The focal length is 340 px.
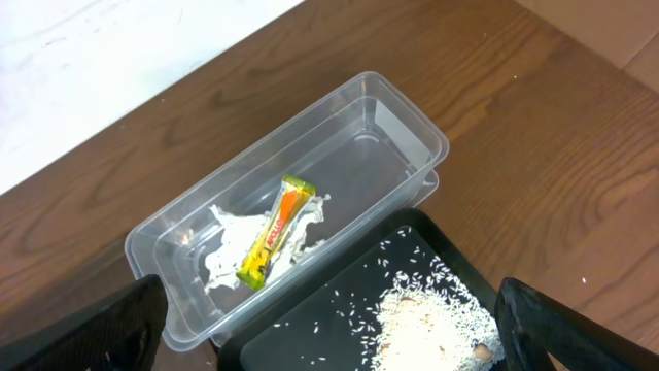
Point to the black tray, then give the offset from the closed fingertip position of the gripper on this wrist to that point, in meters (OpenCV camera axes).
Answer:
[340,299], offset (0.015, 0.095, 0.283)

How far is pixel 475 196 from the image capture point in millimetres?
409

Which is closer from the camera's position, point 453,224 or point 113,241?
point 453,224

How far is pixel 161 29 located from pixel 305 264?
15.11 inches

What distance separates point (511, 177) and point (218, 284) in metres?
0.38

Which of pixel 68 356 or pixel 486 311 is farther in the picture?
pixel 486 311

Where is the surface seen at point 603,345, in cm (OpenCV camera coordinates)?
(5.1, 3.0, 6.1)

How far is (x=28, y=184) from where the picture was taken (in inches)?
19.39

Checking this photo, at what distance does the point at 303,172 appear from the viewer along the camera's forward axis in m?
0.44

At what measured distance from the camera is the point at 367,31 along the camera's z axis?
20.88 inches

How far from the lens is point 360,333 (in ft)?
1.19

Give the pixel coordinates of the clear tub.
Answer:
(401, 113)

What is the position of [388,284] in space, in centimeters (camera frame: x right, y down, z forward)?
(7.0, 11.3, 37.8)

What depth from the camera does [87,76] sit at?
17.59 inches

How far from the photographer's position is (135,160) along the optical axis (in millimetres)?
488

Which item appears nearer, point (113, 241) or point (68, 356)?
point (68, 356)

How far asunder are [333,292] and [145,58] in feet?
1.37

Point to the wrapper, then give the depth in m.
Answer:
(274, 232), 0.388 m

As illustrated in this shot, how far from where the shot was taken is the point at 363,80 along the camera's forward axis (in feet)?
1.22

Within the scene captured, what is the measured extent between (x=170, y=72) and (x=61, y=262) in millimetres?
308
